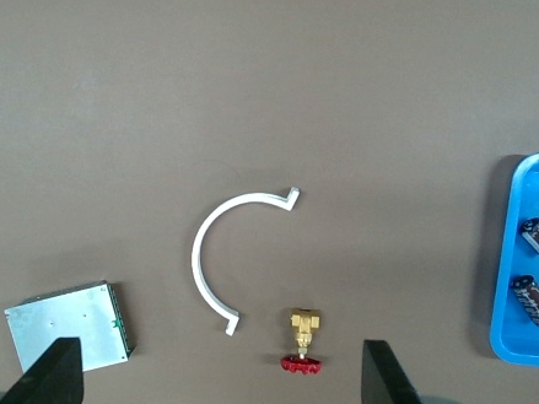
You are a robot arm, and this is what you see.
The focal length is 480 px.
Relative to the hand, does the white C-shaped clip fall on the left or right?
Right.
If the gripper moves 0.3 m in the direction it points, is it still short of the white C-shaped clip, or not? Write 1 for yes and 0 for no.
1
